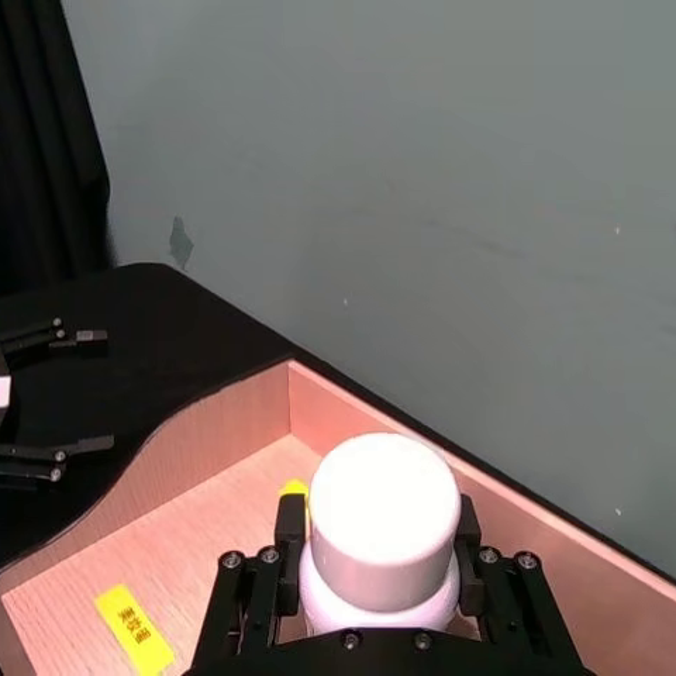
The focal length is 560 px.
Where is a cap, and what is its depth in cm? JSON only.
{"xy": [382, 514], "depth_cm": 12.3}
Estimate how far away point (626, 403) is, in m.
0.366
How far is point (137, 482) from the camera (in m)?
0.285
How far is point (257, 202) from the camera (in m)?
0.605
